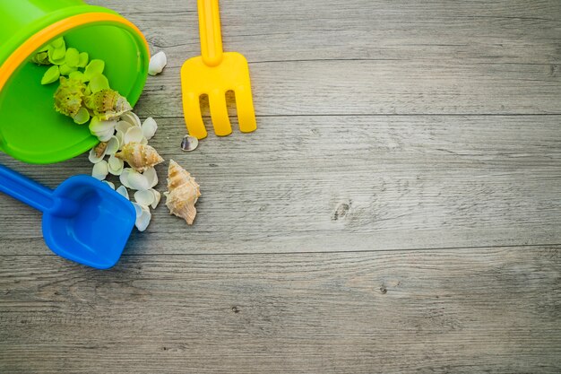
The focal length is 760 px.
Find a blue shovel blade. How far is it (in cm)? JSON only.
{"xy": [90, 223], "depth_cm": 72.9}
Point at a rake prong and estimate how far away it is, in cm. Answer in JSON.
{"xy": [194, 115], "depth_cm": 72.0}
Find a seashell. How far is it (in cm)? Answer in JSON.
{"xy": [181, 193], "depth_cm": 70.9}
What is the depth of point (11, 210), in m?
0.738
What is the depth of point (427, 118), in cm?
74.4
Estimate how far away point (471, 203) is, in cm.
73.6
